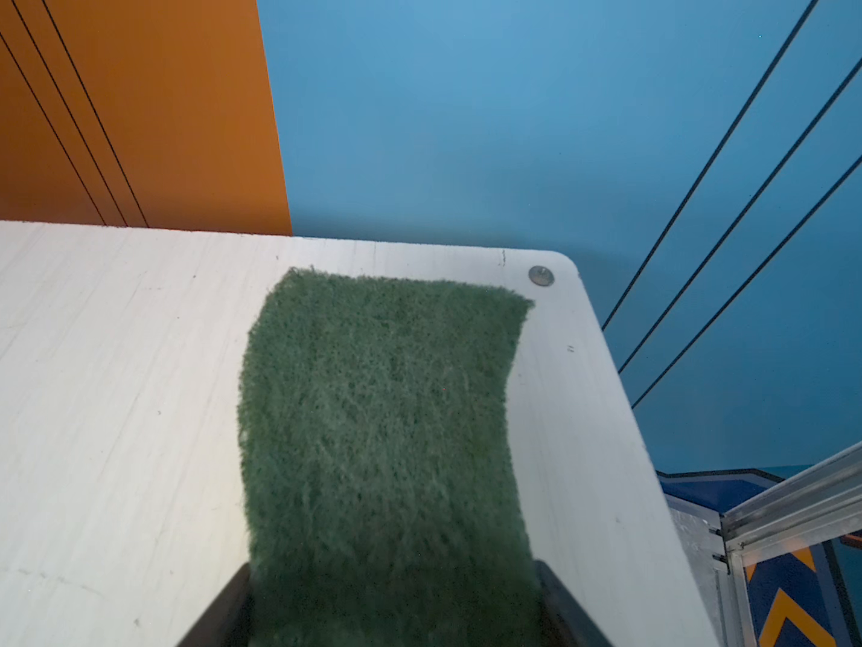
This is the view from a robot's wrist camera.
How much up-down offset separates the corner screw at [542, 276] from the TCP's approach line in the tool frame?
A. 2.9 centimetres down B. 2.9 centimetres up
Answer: B.
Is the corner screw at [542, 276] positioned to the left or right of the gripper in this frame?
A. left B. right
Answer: B.
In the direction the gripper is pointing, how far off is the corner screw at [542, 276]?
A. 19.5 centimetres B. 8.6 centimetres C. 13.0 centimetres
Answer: C.
